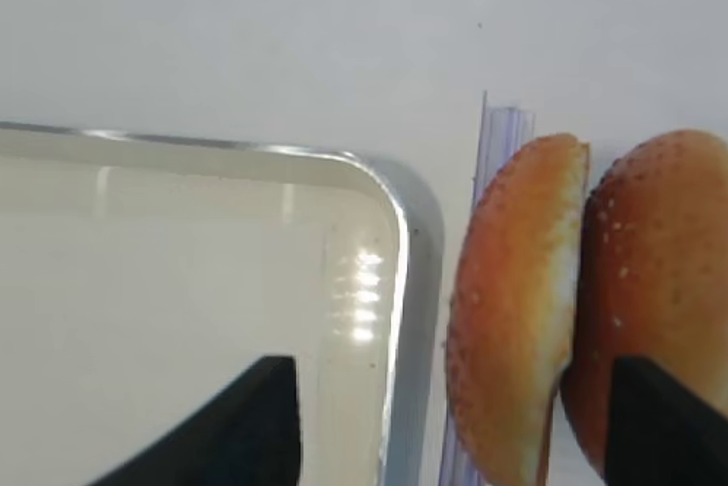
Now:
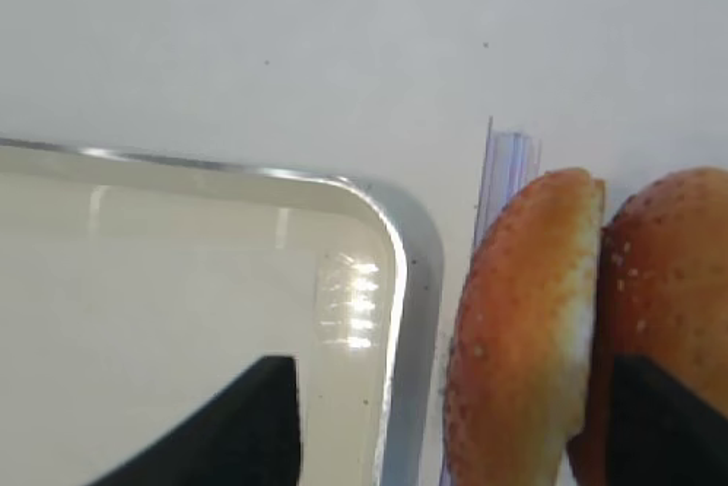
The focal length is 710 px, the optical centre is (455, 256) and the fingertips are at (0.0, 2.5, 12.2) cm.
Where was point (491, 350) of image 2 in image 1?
[487, 296]
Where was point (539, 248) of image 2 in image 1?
[528, 203]
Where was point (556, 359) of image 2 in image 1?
[545, 300]
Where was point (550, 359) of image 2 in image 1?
[540, 300]
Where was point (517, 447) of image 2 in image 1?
[511, 381]
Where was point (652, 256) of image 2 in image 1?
[634, 209]
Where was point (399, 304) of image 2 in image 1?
[402, 272]
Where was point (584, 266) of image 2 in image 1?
[570, 217]
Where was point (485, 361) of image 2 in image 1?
[481, 306]
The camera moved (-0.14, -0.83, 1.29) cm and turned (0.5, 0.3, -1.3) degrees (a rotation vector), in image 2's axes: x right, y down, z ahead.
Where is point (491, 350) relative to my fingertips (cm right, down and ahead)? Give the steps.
Same point in image 1: (487, 296)
Lens distortion: small
Without the rotation = (487, 296) rotated by (-0.5, -0.3, 1.3) degrees = (482, 303)
Disparity in y = 303 - 350 = -47 px
Pixels from centre = 303 - 256 = 47 px
Depth = (focal length * move down - pixels from centre * move ahead) / disparity = (710 * (-0.83) - 47 * 1.29) / (-47) = (-589.3 - 60.63) / (-47) = -649.93 / (-47) = 13.8 cm
Right of the camera = (x - centre x) * depth / focal length = (491 - 455) * 13.8 / 710 = 0.7 cm
Down from the camera = (y - centre y) * depth / focal length = (350 - 256) * 13.8 / 710 = 1.8 cm
From the fingertips = (right, down, depth) - fingertips = (0.7, 1.8, 13.8) - (0.0, 2.5, 12.2) = (0.7, -0.7, 1.6) cm
Is that point where the fingertips would close? no
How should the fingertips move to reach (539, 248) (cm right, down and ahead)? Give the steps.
Same point in image 1: (528, 203)
Lens distortion: small
Without the rotation = (528, 203) rotated by (-0.5, -0.3, 1.3) degrees = (525, 211)
Disparity in y = 211 - 248 = -37 px
Pixels from centre = 211 - 256 = -45 px
Depth = (focal length * move down - pixels from centre * move ahead) / disparity = (710 * (-0.83) - (-45) * 1.29) / (-37) = (-589.3 - (-58.05)) / (-37) = -531.25 / (-37) = 14.4 cm
Right of the camera = (x - centre x) * depth / focal length = (539 - 455) * 14.4 / 710 = 1.7 cm
Down from the camera = (y - centre y) * depth / focal length = (248 - 256) * 14.4 / 710 = -0.2 cm
From the fingertips = (right, down, depth) - fingertips = (1.7, -0.2, 14.4) - (0.0, 2.5, 12.2) = (1.7, -2.7, 2.2) cm
Is that point where the fingertips would close? no
